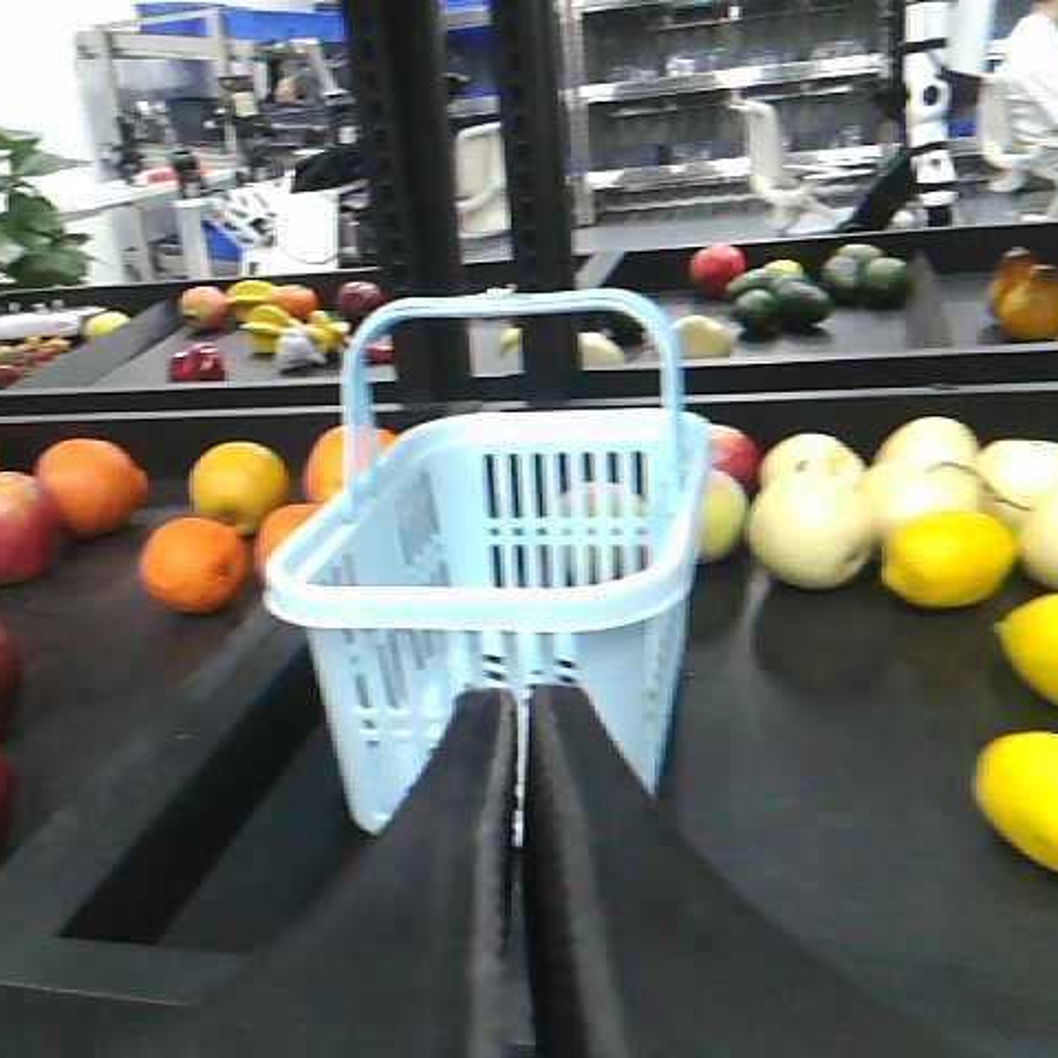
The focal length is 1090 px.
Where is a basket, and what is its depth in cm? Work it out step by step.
Pixel: (411, 686)
Opposite edges: (268, 572), (697, 549)
Span in the image = √((697 - 268)² + (572 - 549)²) = 430 px
Physical span ≈ 20.2 cm
Depth = focal length × physical span / span in the image = 1090 × 20.2 / 430 = 51.2 cm
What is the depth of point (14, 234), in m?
2.829
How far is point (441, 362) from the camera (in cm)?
111.1
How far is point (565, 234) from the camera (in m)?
1.051
